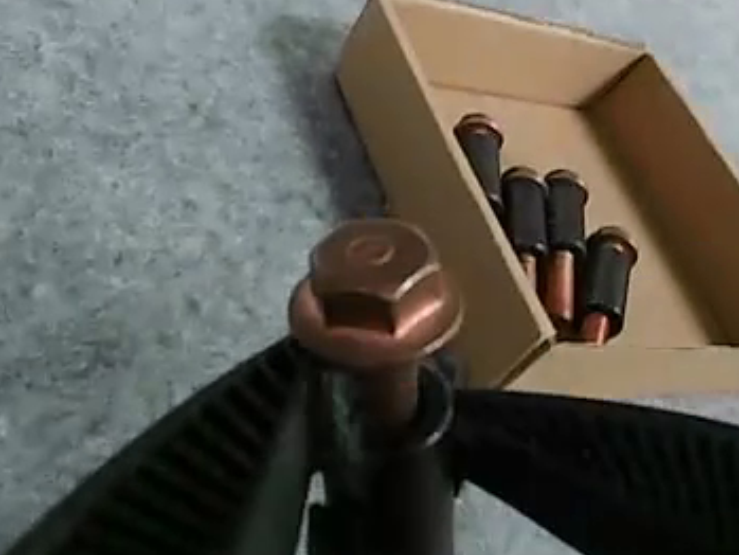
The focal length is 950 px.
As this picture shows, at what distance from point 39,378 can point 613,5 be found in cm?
42.3

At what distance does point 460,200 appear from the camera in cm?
30.5

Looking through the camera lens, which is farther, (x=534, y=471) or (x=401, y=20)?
(x=401, y=20)

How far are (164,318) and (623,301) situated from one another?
0.17 metres

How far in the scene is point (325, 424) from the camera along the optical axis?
124 mm

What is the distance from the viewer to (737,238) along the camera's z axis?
1.296 ft

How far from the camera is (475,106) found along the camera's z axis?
1.330 feet

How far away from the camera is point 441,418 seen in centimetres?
12.6

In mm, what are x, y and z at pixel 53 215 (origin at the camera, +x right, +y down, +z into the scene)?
(-89, -18, 268)

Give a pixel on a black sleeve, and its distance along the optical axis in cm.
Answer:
(401, 524), 13.2 cm

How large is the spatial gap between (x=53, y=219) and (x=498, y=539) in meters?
0.15

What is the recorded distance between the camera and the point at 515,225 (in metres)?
0.35

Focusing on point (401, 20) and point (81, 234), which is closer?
point (81, 234)

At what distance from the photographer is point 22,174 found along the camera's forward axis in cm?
27.2

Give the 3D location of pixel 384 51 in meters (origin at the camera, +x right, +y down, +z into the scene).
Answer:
(0.005, -0.082, 0.340)

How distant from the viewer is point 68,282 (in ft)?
0.84

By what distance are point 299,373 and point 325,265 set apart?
0.02 m

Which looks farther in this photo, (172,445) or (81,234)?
(81,234)
